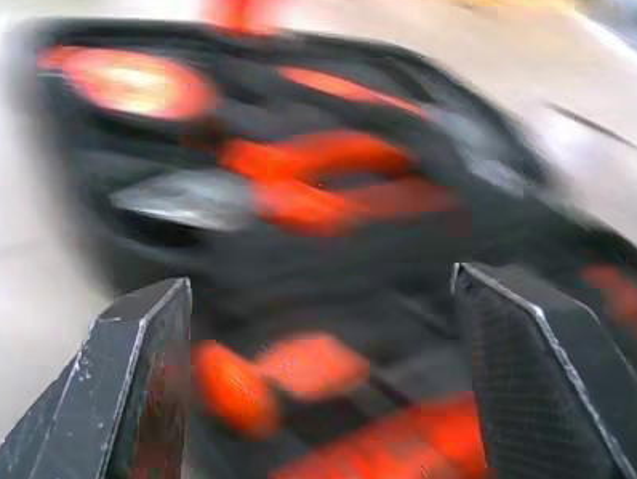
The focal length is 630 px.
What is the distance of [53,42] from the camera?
0.815 ft

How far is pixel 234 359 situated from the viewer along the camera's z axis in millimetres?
177

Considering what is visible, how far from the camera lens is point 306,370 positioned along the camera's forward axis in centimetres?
18.6

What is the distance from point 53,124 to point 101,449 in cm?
18.7

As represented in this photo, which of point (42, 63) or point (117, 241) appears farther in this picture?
point (42, 63)

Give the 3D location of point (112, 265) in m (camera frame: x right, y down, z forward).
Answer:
(-0.065, 0.008, 0.196)

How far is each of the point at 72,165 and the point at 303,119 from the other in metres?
0.114

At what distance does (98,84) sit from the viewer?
0.234 metres

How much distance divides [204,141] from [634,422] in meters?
0.203

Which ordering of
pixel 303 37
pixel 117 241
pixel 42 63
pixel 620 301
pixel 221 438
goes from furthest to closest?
pixel 303 37 → pixel 620 301 → pixel 42 63 → pixel 117 241 → pixel 221 438

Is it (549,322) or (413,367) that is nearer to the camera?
(549,322)

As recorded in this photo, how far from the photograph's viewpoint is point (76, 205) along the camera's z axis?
0.206 meters

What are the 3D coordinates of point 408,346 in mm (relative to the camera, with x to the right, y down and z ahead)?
(30, 36, 214)

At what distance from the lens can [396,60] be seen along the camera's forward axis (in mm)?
375

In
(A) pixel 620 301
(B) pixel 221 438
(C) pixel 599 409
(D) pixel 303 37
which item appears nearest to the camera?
(C) pixel 599 409

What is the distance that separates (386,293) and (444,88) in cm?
18.0

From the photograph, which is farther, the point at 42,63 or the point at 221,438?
the point at 42,63

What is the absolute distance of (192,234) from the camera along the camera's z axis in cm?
20.8

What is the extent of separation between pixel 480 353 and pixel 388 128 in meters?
0.232

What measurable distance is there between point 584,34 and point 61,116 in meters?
0.625

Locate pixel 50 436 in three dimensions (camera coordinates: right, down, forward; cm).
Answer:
(-2.7, 2.0, 6.1)

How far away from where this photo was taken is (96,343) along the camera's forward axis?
2.81 inches

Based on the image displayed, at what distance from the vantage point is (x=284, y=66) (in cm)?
32.0
